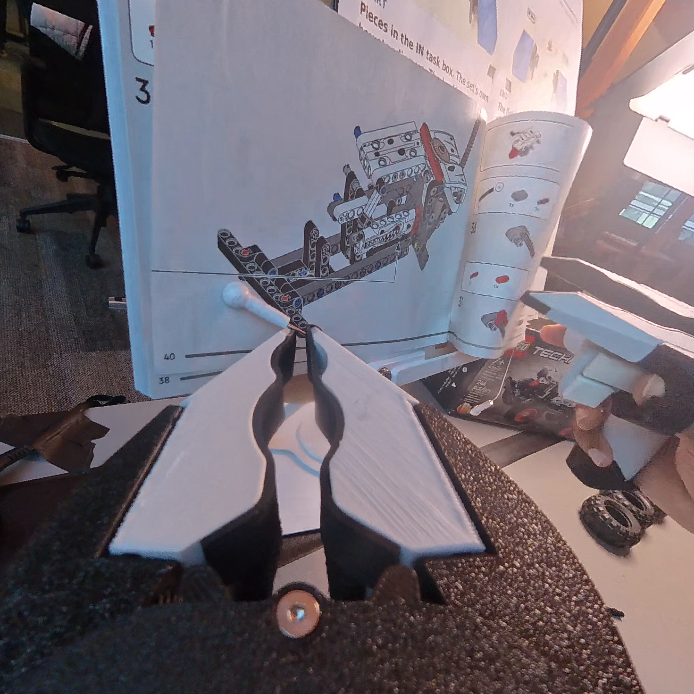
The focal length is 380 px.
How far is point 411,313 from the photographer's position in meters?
0.218

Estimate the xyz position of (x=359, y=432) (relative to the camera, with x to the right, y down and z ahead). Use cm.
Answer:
(0.2, 2.1, 8.8)

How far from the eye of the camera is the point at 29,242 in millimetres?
1621

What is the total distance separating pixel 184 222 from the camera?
124 millimetres

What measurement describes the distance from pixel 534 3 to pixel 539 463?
45.1 cm

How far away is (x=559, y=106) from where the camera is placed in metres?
0.330

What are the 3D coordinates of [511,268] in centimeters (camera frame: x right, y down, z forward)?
(9.1, -4.3, 23.4)

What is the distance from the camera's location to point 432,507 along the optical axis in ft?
0.235

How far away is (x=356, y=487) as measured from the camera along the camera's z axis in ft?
0.243

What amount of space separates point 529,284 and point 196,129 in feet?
0.650

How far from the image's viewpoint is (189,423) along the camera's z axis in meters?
0.086

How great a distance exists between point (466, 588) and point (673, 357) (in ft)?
0.678

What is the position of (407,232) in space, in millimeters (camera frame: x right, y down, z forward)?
(28, -56, 199)

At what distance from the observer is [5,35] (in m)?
3.060

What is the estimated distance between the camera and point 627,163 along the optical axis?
520 millimetres

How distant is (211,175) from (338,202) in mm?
55
